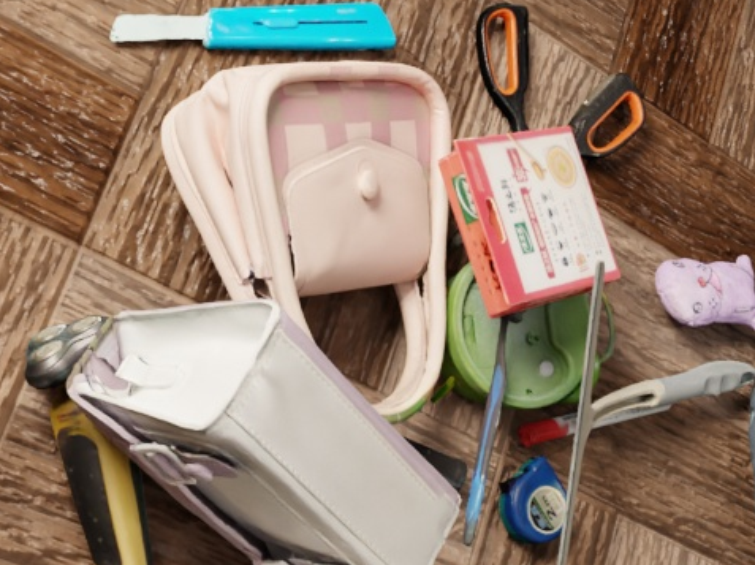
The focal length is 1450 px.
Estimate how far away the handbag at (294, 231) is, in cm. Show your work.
Edge pixels: (388, 62), (390, 421)
True size parallel to the image plane ≈ 23.0 cm
Size in the image = √((390 − 388)² + (421 − 62)²) = 359 px
Distance = focal length × true size / size in the image = 1450 × 23.0 / 359 = 92.9 cm
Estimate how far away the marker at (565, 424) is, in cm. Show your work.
Edge pixels: (520, 444), (667, 405)
True size parallel to the image plane ≈ 11.5 cm
Size in the image = √((667 − 520)² + (444 − 405)²) = 152 px
Distance = focal length × true size / size in the image = 1450 × 11.5 / 152 = 109.7 cm
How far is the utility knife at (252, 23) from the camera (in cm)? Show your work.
Edge pixels: (110, 27), (393, 27)
True size parallel to the image plane ≈ 19.1 cm
Size in the image = 393 − 110 = 283 px
Distance = focal length × true size / size in the image = 1450 × 19.1 / 283 = 97.9 cm
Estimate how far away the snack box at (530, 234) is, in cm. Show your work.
Edge pixels: (499, 134), (555, 301)
True size parallel to the image plane ≈ 11.8 cm
Size in the image = √((555 − 499)² + (301 − 134)²) = 176 px
Distance = focal length × true size / size in the image = 1450 × 11.8 / 176 = 97.2 cm
